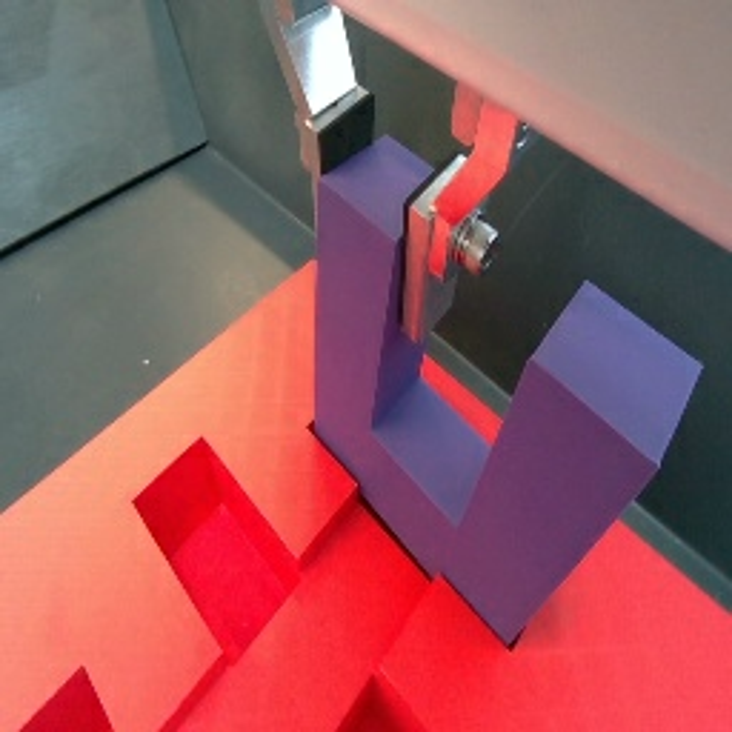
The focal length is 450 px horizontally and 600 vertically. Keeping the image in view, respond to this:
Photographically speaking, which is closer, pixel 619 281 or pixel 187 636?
pixel 187 636

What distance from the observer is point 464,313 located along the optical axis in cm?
28.6

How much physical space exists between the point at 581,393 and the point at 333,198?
77mm

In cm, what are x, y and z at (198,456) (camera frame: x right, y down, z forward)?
(-7.1, 3.0, 19.8)

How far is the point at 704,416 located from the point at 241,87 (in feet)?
1.192

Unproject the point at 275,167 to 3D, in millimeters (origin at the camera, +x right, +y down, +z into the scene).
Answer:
(-68, -123, 368)

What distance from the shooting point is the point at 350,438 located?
0.181 metres

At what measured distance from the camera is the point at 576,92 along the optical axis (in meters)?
0.066

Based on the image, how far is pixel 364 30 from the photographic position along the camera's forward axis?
28.4 centimetres

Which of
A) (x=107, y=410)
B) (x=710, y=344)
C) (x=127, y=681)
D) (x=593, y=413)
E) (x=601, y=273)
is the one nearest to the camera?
(x=593, y=413)

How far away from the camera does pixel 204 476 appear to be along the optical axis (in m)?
0.207

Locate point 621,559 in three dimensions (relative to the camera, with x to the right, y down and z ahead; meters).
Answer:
(0.102, 0.056, 0.171)

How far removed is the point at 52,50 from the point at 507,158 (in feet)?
1.354

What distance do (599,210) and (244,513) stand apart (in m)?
0.205

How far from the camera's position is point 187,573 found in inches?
8.21

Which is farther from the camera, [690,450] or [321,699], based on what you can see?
[690,450]

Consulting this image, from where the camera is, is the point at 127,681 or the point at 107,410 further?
the point at 107,410

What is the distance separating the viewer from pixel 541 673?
151mm

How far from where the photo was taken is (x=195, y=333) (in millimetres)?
298

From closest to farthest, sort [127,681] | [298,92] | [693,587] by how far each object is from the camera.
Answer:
[298,92], [127,681], [693,587]

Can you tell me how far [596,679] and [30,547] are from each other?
0.681 ft

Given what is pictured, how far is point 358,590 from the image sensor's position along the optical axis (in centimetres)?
17.3

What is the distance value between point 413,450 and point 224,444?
82mm
